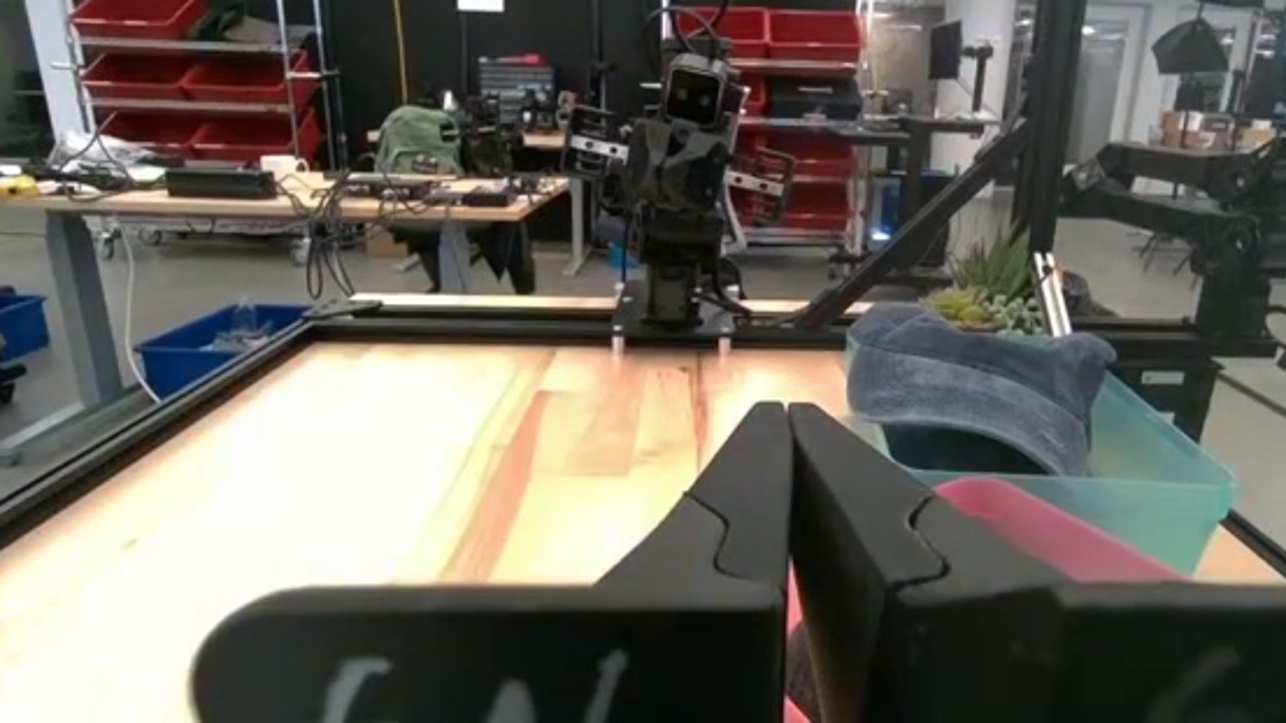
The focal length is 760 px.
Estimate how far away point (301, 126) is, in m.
4.33
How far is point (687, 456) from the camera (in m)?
0.55
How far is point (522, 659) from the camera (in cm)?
3.5
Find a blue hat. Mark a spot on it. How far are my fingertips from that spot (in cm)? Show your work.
Where the fingertips would meet: at (790, 443), depth ≈ 11.0 cm
Blue hat: at (970, 380), depth ≈ 47.1 cm
Forward = object depth - fingertip depth = 47.1 - 11.0 = 36.1 cm
Right of the fingertips ≈ 14.7 cm
Down from the fingertips ≈ 2.4 cm
Straight-line distance = √(forward² + right² + down²) = √(36.1² + 14.7² + 2.4²) = 39.1 cm
